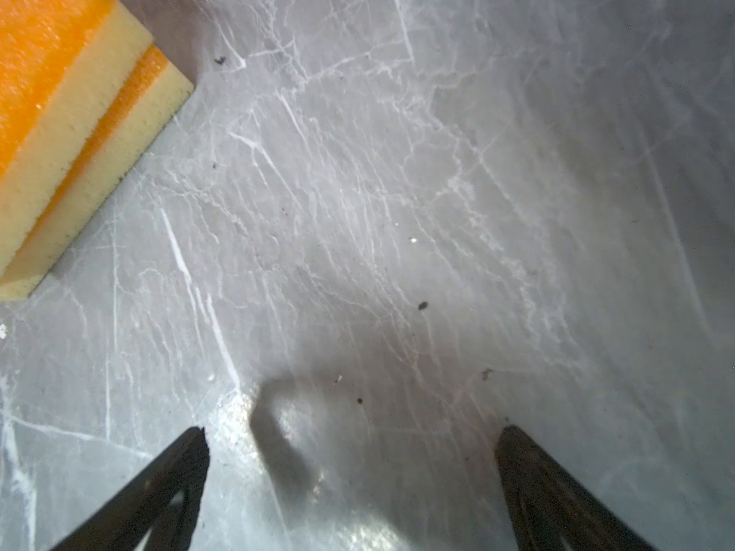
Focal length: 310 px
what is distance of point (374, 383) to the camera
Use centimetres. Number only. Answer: 10.8
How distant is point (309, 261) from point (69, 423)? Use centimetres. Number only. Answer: 11.7
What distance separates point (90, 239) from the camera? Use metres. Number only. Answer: 0.129
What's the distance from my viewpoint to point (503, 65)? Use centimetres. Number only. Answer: 11.1
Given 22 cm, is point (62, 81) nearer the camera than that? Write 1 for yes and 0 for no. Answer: 1
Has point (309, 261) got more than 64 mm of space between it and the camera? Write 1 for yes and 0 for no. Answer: 1
